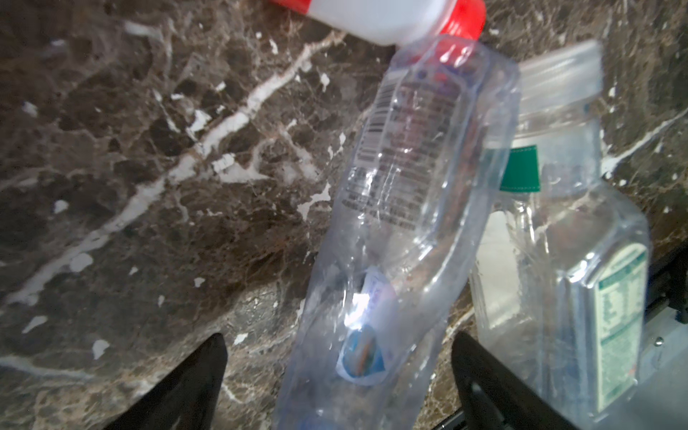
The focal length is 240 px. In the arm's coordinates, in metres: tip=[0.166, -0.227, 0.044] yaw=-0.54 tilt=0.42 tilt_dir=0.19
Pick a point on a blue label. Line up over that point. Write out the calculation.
Blue label: pixel (365, 353)
Going straight down, the gripper lands at: (318, 301)
Error right in the picture ≈ 0.003 m
Error up in the picture ≈ 0.010 m, ignoring height (the point only appears below the landing spot because of the viewpoint)
Picture right, in the arm's axes = (cos(yaw), sin(yaw)) = (cos(-0.54), sin(-0.54)) = (0.858, -0.514)
Picture up, in the arm's axes = (-sin(yaw), cos(yaw)) = (0.514, 0.858)
Move = error right × picture right + error up × picture up = 0.003 × (0.858, -0.514) + 0.010 × (0.514, 0.858) = (0.008, 0.007) m
Goal = tip + move = (0.166, -0.227) + (0.008, 0.007) = (0.174, -0.220) m
Distance to move = √(0.008² + 0.007²) = 0.011 m
Lined up to begin with (within 0.02 m)? 0.011 < 0.02, so yes
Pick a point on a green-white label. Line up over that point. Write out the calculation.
Green-white label: pixel (621, 326)
Going straight down, the gripper lands at: (318, 301)
Error right in the picture ≈ 0.114 m
Error up in the picture ≈ 0.002 m
Picture right, in the arm's axes = (cos(yaw), sin(yaw)) = (cos(-0.54), sin(-0.54)) = (0.858, -0.514)
Picture up, in the arm's axes = (-sin(yaw), cos(yaw)) = (0.514, 0.858)
Move = error right × picture right + error up × picture up = 0.114 × (0.858, -0.514) + 0.002 × (0.514, 0.858) = (0.099, -0.057) m
Goal = tip + move = (0.166, -0.227) + (0.099, -0.057) = (0.265, -0.284) m
Distance to move = √(0.099² + (-0.057)²) = 0.114 m
Lined up to begin with (within 0.02 m)? 0.114 ≥ 0.02, so no
